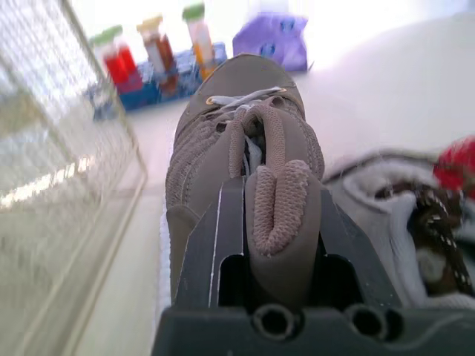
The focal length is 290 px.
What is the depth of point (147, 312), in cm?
17.5
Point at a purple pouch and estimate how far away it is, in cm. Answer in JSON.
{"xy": [271, 36], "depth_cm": 42.2}
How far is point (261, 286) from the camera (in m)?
0.063
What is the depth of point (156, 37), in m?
0.463
